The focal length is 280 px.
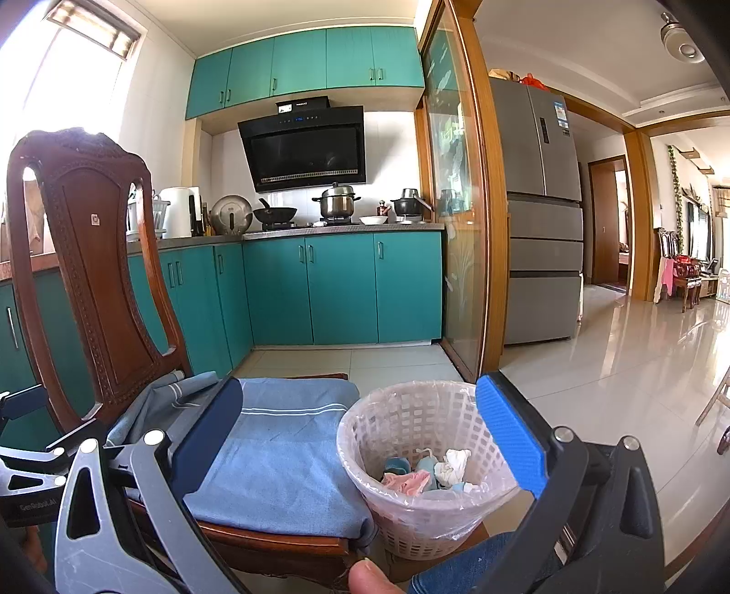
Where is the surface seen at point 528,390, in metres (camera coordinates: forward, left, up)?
(1.163, -0.833, -0.468)

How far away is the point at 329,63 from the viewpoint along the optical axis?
4.827 ft

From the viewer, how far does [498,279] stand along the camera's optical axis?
124.8 cm

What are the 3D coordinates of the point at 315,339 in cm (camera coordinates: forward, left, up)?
(181.1, 29.6, -27.8)

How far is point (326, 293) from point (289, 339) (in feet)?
1.338

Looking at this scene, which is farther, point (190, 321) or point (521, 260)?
point (521, 260)

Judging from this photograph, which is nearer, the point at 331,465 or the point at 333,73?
the point at 331,465

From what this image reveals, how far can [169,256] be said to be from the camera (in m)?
0.932

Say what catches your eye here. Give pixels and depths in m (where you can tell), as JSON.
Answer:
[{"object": "grey fridge", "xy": [543, 210], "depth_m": 1.449}, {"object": "white mesh waste basket", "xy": [411, 475]}]

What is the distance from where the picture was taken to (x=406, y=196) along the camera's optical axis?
6.421 feet

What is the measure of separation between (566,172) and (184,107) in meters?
2.822

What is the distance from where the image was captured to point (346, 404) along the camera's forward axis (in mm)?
486

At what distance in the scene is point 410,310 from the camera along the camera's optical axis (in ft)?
5.800

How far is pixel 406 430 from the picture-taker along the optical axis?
46.1cm

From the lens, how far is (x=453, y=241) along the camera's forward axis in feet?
4.999

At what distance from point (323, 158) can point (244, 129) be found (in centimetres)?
64.1

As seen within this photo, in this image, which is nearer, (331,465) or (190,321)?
(331,465)

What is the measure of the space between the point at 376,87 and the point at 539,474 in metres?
2.110
